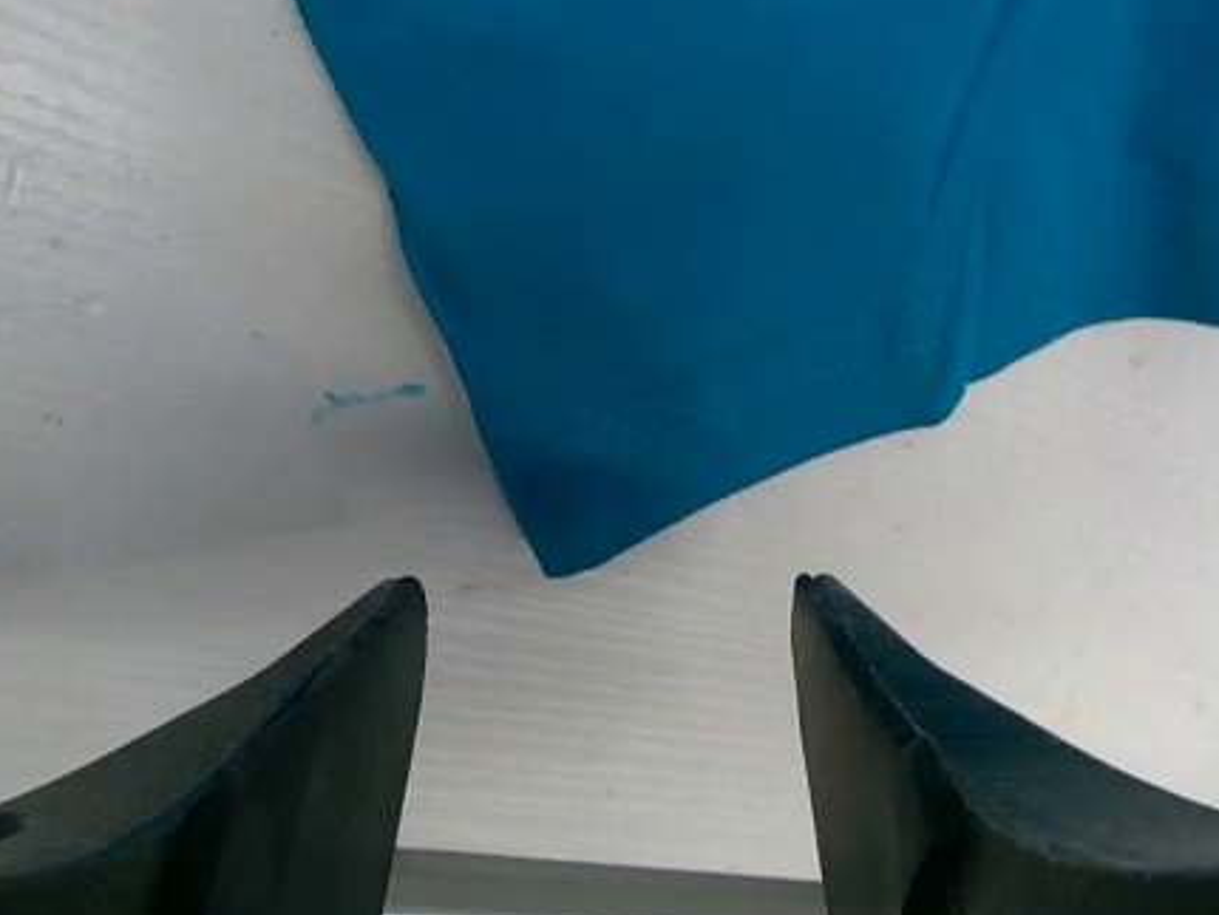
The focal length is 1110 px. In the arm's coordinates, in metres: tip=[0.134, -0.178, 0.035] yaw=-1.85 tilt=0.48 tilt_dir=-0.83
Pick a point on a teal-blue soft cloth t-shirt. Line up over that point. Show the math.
Teal-blue soft cloth t-shirt: at (795, 69)
Spot straight below the gripper: (572, 509)
Offset right in the picture ≈ 0.032 m
Offset up in the picture ≈ 0.064 m
Picture right, in the arm's axes = (cos(yaw), sin(yaw)) = (cos(-1.85), sin(-1.85)) = (-0.276, -0.961)
Picture up, in the arm's axes = (-sin(yaw), cos(yaw)) = (0.961, -0.276)
Move = offset right × picture right + offset up × picture up = 0.032 × (-0.276, -0.961) + 0.064 × (0.961, -0.276) = (0.053, -0.048) m
New position = tip + move = (0.134, -0.178) + (0.053, -0.048) = (0.187, -0.226) m
Distance to move = √(0.053² + (-0.048)²) = 0.072 m
Lined up before moving (within 0.02 m)? 0.072 ≥ 0.02, so no
